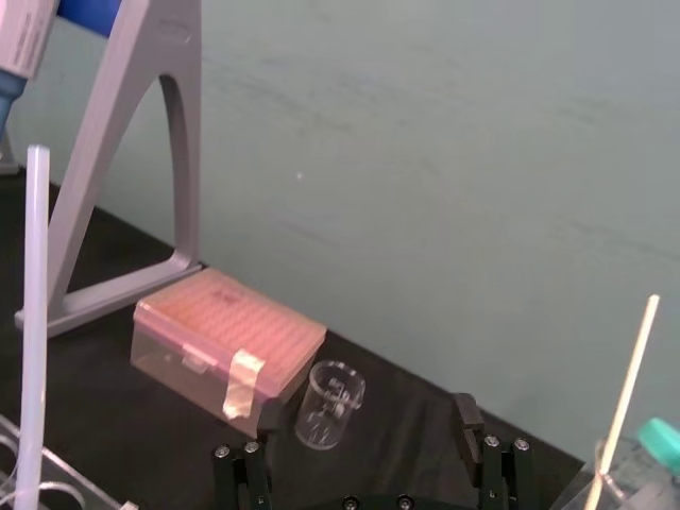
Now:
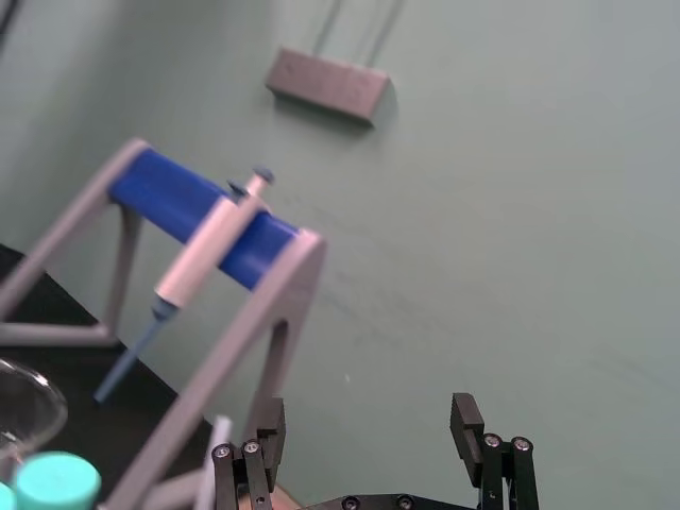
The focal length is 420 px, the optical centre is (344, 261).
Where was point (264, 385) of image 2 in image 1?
[177, 170]
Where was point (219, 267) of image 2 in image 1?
[59, 13]
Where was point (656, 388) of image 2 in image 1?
[619, 124]
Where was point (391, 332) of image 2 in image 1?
[337, 115]
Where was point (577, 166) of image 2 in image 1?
out of view
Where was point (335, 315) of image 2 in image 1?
[274, 108]
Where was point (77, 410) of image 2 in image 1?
out of view
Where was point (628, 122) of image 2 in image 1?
out of view
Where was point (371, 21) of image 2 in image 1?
out of view
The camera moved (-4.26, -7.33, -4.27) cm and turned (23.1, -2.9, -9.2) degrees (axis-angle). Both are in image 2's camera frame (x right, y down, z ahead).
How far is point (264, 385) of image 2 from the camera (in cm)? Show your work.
In image 1: (177, 170)
Lens distortion: small
Corrected for the turn = (177, 170) rotated by (-23.1, 2.9, 9.2) degrees = (206, 318)
Disparity in y = 318 − 385 = -67 px
Pixels from centre = 318 − 261 = 57 px
Depth = (focal length × move down − pixels from centre × move ahead) ÷ disparity = (420 × (-7.33) − 57 × (-4.27)) ÷ (-67) = (-3078.6 − (-243.39)) ÷ (-67) = -2835.21 ÷ (-67) = 42.3 cm
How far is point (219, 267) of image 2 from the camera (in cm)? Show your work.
In image 1: (59, 13)
Lens distortion: small
Corrected for the turn = (59, 13) rotated by (-23.1, 2.9, 9.2) degrees = (150, 177)
Disparity in y = 177 − 267 = -90 px
Pixels from centre = 177 − 261 = -84 px
Depth = (focal length × move down − pixels from centre × move ahead) ÷ disparity = (420 × (-7.33) − (-84) × (-4.27)) ÷ (-90) = (-3078.6 − 358.68) ÷ (-90) = -3437.28 ÷ (-90) = 38.2 cm
